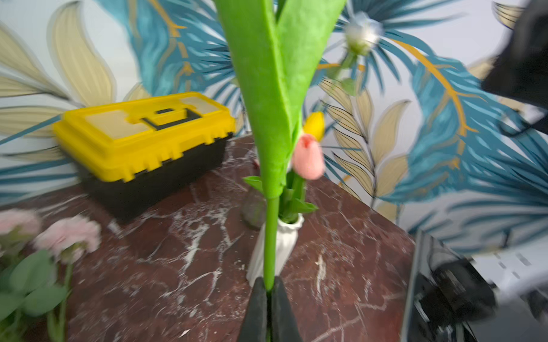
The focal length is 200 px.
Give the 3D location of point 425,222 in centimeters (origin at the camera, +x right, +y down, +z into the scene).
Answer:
(52.0, 16.6, 71.2)

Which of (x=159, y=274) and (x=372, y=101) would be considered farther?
(x=372, y=101)

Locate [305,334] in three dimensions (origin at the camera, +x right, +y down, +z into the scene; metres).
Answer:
(0.057, 0.276, 0.369)

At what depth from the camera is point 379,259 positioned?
561 millimetres

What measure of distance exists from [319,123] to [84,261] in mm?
460

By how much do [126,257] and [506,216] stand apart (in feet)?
3.132

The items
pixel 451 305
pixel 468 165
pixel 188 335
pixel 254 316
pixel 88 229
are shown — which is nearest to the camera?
pixel 254 316

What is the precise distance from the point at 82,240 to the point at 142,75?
371mm

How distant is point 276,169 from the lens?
0.069 metres

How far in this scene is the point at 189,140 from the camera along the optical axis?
0.458m

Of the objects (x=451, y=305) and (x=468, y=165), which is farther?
(x=468, y=165)

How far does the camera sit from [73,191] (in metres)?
0.443

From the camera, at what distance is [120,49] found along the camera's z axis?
17.22 inches

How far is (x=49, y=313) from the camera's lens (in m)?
0.276

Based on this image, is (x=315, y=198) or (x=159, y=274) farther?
(x=315, y=198)

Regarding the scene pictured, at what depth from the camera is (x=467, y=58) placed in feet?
1.766

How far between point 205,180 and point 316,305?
413 mm

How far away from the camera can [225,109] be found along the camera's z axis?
0.576 m

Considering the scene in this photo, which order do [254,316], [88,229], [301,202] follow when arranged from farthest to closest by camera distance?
[88,229] > [301,202] > [254,316]

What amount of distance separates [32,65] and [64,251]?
316mm

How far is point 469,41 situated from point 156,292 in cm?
88.5

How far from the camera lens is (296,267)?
0.468m

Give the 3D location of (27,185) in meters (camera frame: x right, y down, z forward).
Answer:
(-0.530, 0.028, 0.420)
